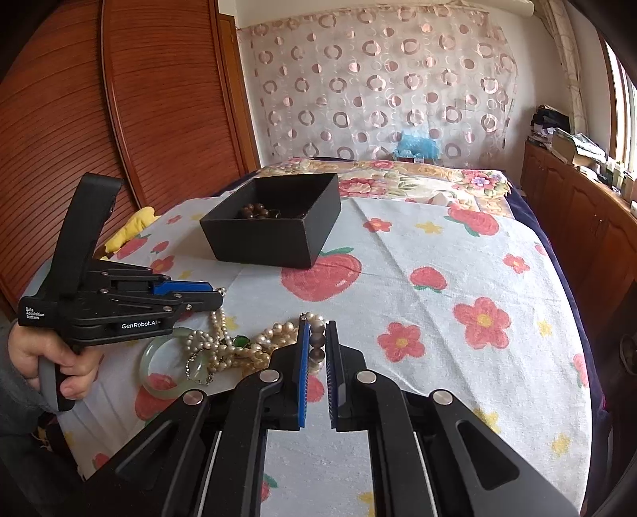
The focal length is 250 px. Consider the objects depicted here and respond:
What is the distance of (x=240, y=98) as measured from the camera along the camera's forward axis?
180.7cm

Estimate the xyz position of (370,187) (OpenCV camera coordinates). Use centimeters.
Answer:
(24.8, -38.0, 110.1)

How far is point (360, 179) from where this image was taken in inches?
46.91

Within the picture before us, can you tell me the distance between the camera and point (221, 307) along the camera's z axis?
0.22 meters

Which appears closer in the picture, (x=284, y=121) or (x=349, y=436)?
(x=349, y=436)

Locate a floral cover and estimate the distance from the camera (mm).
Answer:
(418,183), 1075 mm

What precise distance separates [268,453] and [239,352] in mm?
77

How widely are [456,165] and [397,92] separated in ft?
2.53

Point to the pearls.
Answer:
(317, 338)

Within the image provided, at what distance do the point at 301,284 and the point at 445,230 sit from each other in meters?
0.18

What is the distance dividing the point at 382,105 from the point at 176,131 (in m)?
1.56

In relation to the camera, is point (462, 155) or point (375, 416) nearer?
point (375, 416)

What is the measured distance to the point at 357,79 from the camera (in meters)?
1.53

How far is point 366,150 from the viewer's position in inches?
75.89

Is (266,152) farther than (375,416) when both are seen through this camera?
Yes

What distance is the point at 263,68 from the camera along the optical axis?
1652mm

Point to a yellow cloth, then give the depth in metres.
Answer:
[131,229], 0.571 metres

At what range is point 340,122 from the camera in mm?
1827

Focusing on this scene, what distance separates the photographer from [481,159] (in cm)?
152.6

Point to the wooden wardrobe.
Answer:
[120, 119]

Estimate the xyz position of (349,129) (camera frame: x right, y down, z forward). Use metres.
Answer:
(0.274, -1.183, 1.850)
